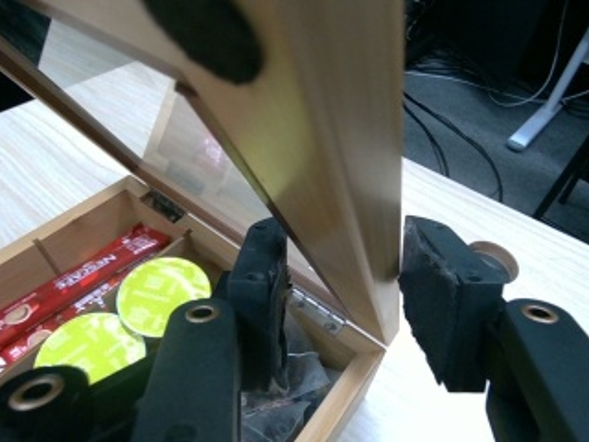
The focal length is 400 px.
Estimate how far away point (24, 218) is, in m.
0.367
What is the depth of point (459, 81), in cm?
192.4
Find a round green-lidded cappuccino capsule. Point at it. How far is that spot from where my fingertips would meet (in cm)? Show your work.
Where the fingertips would meet: pixel (341, 244), depth: about 11.2 cm
Round green-lidded cappuccino capsule: pixel (166, 282), depth: about 24.3 cm
Forward = object depth - fingertip depth = 24.3 - 11.2 = 13.1 cm
Right of the fingertips: about -9.6 cm
Down from the fingertips: about 3.1 cm
Distance = sqrt(forward^2 + right^2 + down^2) = sqrt(13.1^2 + (-9.6)^2 + 3.1^2) = 16.5 cm
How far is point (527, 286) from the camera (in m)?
0.352
